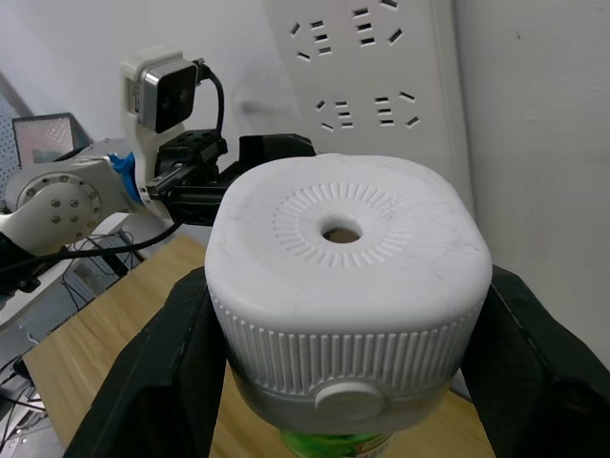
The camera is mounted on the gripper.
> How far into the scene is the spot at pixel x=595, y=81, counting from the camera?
That's 0.145 metres.
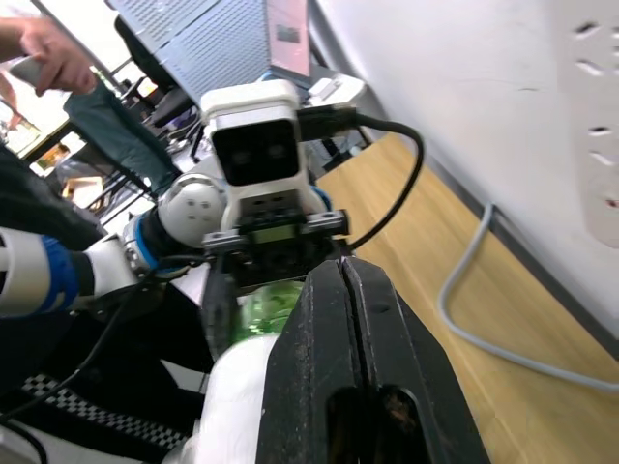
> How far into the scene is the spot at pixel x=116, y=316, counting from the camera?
That's 0.352 metres.
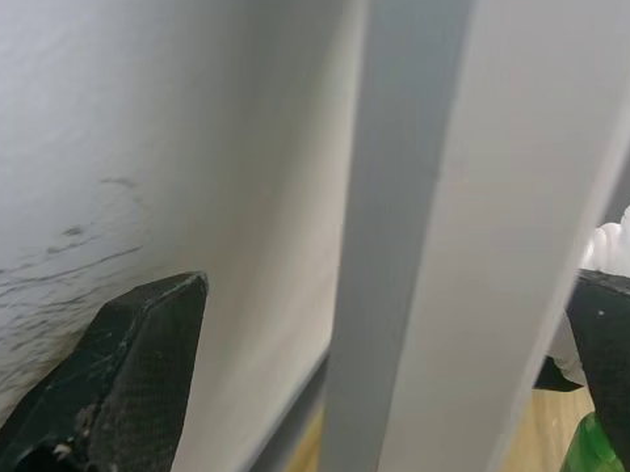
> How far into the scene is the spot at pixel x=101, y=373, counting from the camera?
That's 0.064 metres.
